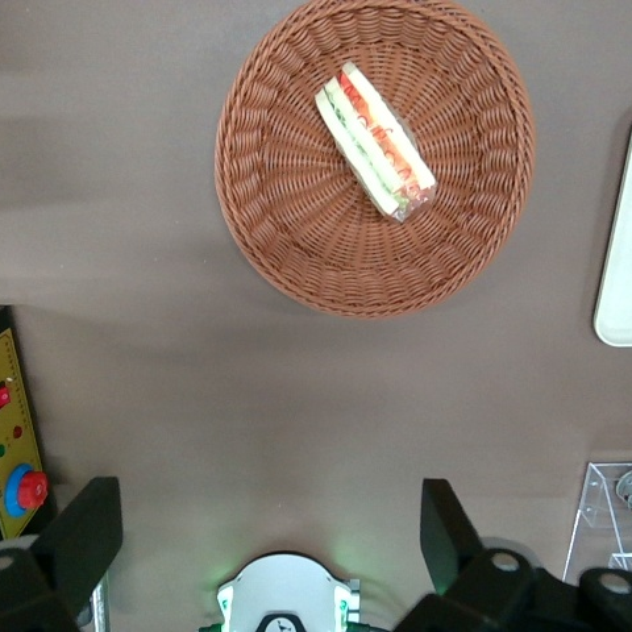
Are both of these false from the camera's view: 'the sandwich is right of the gripper' and 'the gripper is left of the sandwich'?
No.
From the wrist camera's view, if the gripper slides right, is it moving toward or away from the sandwich?
Toward.
